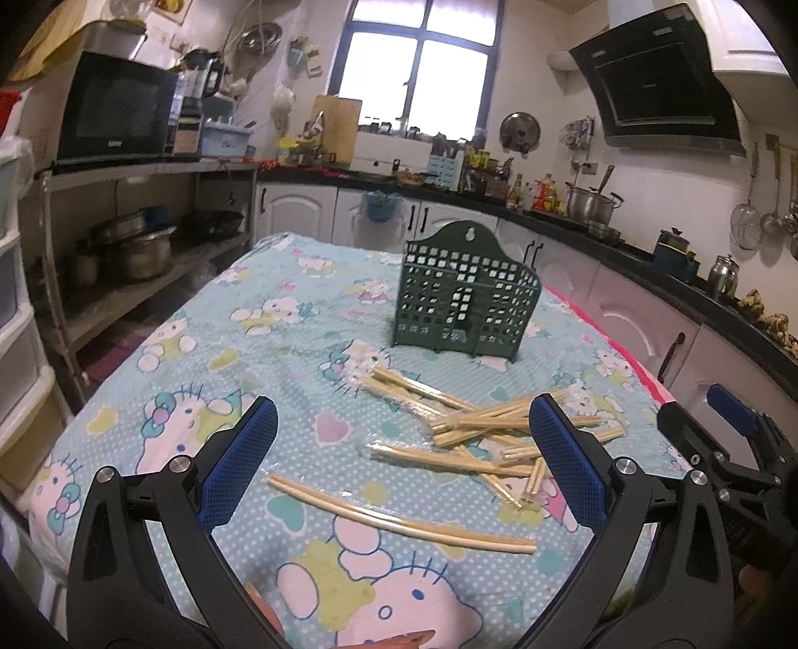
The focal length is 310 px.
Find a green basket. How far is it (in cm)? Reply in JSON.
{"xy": [464, 296], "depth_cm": 37.0}
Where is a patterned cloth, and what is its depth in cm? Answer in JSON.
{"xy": [287, 325], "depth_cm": 37.7}
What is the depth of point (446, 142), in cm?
179.5
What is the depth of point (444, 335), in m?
0.386
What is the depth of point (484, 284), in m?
0.356
